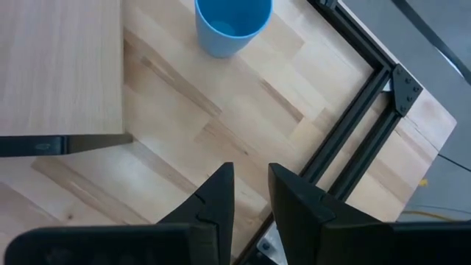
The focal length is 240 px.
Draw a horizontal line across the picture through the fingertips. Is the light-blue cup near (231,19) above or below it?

The light-blue cup near (231,19) appears above the fingertips in the picture.

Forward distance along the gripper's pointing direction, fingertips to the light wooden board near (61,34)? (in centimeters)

Approximately 17cm.

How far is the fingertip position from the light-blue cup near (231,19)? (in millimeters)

Approximately 272mm.

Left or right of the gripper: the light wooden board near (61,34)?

Left, no doubt.

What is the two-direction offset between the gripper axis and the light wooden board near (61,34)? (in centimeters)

It's 19cm left and 6cm up.

